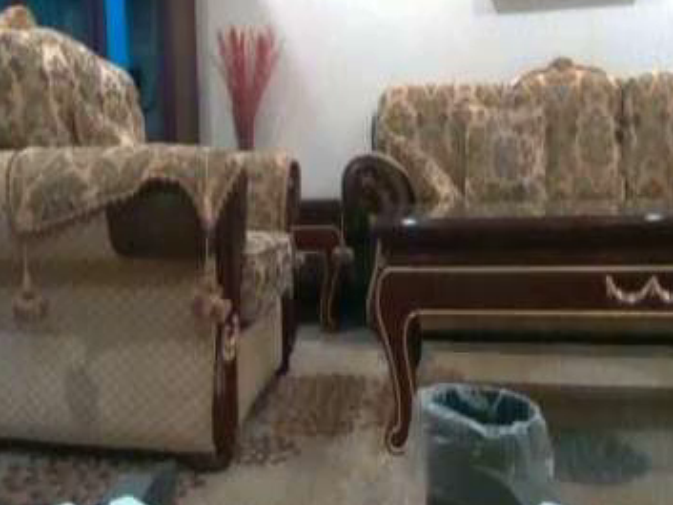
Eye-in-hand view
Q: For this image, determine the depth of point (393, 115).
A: 341.6 cm.
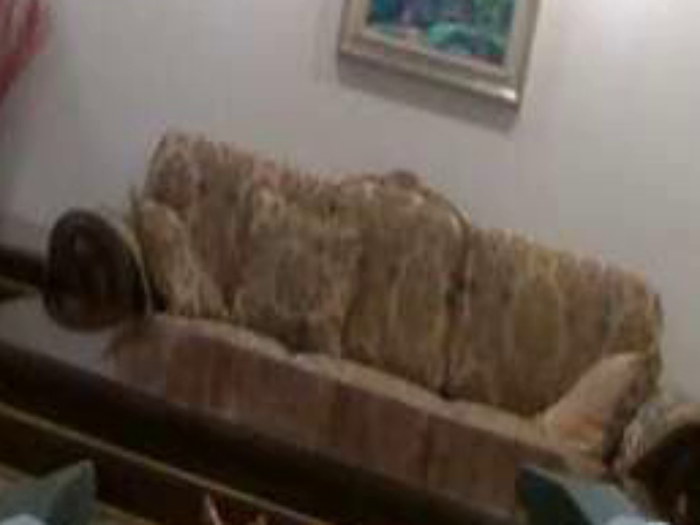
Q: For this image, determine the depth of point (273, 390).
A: 212.3 cm.
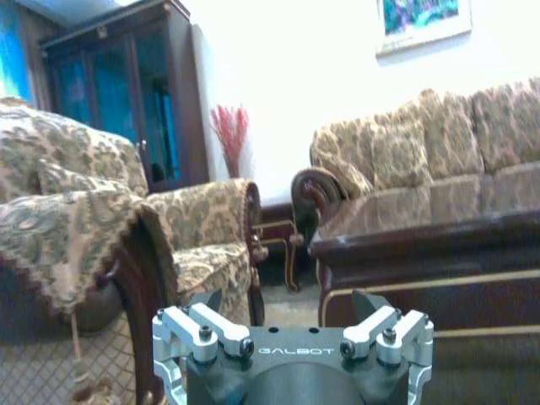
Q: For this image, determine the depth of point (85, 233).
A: 50.1 cm.
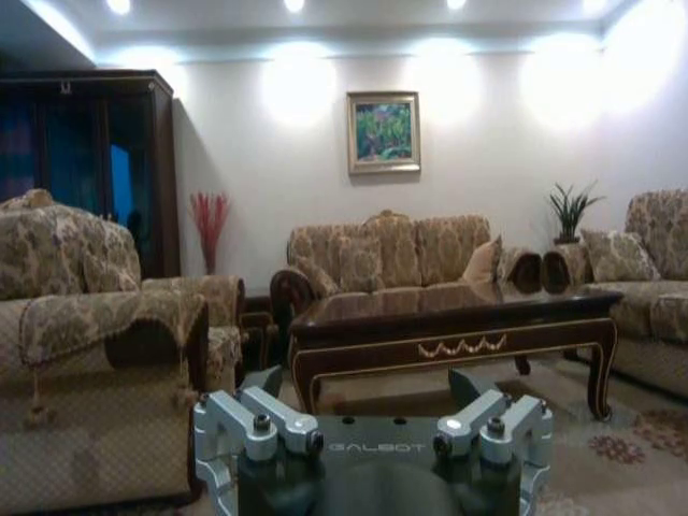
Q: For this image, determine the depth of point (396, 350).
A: 168.5 cm.
